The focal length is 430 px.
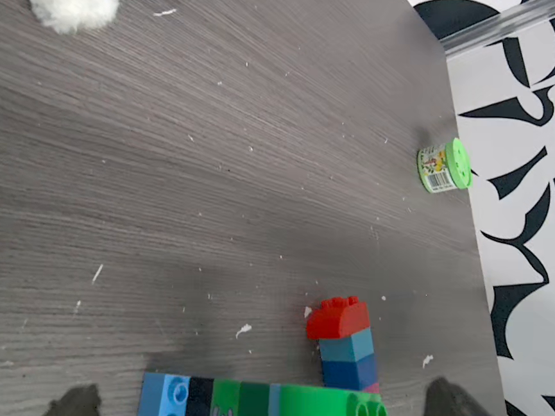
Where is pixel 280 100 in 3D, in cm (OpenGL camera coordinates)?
(0.2, 9.1, -37.9)

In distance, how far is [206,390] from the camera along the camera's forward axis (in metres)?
0.212

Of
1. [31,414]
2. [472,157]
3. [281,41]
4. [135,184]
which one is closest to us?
[31,414]

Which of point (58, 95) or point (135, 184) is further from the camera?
point (135, 184)

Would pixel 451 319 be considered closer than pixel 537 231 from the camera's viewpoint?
Yes

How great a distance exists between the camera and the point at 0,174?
19.1 cm

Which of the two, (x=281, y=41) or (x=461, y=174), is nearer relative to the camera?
(x=281, y=41)

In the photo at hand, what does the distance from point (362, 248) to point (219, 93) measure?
220 millimetres

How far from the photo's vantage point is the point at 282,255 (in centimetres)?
34.4

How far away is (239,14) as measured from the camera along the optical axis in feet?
1.163

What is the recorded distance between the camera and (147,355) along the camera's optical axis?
237mm

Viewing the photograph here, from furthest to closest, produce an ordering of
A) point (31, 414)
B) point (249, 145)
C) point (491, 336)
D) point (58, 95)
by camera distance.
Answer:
point (491, 336) → point (249, 145) → point (58, 95) → point (31, 414)

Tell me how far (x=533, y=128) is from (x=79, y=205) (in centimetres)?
84.8

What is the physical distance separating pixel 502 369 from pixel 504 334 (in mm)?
55

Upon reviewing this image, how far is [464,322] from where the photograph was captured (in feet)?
2.116

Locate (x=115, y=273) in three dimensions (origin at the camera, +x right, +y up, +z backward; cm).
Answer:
(-8.7, -3.2, -23.0)

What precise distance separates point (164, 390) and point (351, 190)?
0.955ft

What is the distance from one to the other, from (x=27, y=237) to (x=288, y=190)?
0.211 metres

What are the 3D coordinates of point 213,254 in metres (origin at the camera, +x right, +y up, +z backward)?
(-0.043, -0.027, -0.287)

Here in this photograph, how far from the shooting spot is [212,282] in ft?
0.924

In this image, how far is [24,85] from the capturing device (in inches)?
8.09

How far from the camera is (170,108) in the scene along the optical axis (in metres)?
0.279

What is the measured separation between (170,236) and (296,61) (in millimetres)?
230
